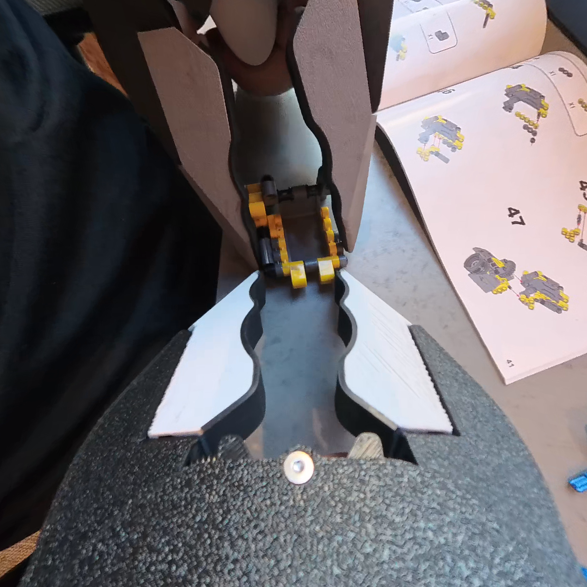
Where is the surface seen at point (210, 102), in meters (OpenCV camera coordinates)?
(-0.031, -0.073, 0.103)

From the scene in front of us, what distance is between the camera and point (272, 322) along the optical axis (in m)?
0.15

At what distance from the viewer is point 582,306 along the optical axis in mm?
138

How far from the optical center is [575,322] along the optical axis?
137mm

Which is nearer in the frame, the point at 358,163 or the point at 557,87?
the point at 358,163

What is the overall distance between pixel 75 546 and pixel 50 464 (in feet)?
0.44

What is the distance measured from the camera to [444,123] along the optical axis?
157 mm

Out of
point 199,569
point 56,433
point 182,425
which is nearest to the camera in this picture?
point 199,569

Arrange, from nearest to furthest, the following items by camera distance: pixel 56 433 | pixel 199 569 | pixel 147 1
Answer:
pixel 199 569 < pixel 147 1 < pixel 56 433

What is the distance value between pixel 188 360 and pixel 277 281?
0.08 m

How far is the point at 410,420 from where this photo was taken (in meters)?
0.06

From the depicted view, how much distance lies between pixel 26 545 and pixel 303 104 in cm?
52.0

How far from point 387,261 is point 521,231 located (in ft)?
0.26

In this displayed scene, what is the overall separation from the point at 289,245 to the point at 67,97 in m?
0.13

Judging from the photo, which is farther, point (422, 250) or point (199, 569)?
point (422, 250)

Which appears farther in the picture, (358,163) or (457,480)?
(358,163)

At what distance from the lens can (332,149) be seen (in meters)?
0.11

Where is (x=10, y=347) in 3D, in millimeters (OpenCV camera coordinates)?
(-115, 22, 109)

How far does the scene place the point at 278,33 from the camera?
0.377ft

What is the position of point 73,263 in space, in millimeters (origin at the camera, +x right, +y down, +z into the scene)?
(-103, -14, 126)

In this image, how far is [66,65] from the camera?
14.5cm

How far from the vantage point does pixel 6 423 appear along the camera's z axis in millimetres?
112

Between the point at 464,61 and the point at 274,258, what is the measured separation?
7.09 inches
